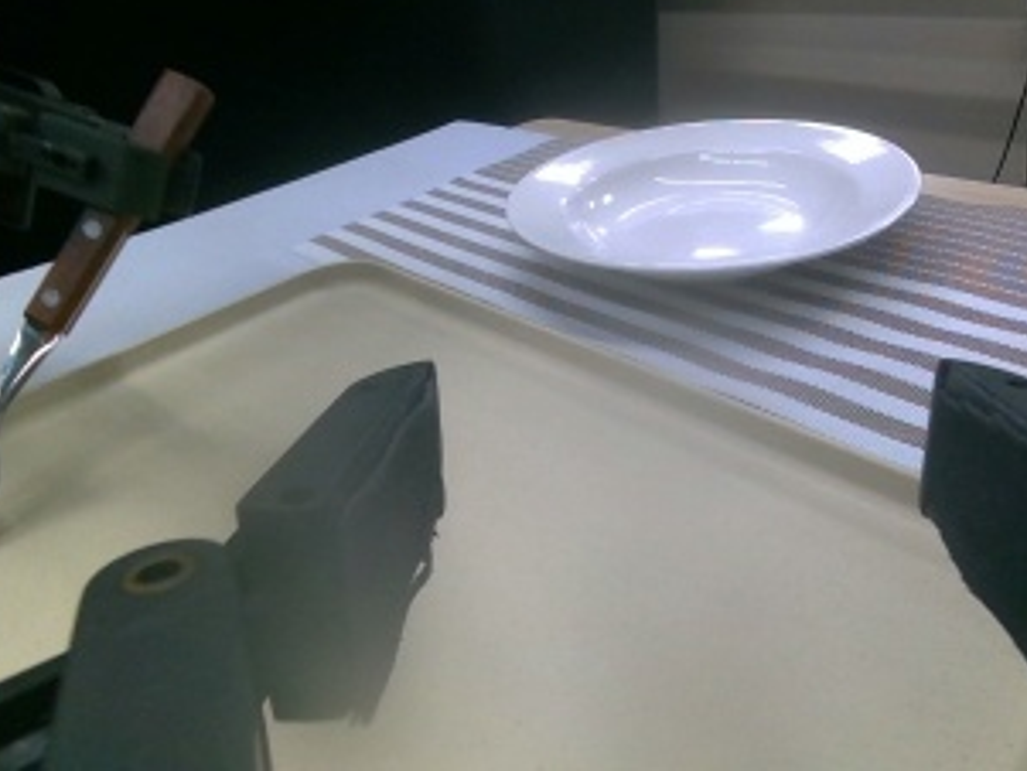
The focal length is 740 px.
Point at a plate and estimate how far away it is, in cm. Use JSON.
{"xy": [725, 199], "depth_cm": 43.2}
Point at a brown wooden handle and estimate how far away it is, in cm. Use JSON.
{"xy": [179, 104], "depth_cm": 24.7}
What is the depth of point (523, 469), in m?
0.26
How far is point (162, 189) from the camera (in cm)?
24.5
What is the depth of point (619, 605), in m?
0.20
